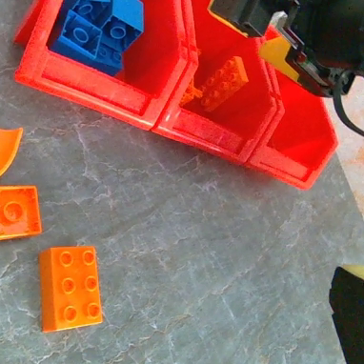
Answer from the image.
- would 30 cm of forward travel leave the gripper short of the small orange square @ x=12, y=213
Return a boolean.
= False
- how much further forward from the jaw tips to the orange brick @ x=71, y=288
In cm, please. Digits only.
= 9.8
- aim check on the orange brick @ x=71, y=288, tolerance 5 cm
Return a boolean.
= False
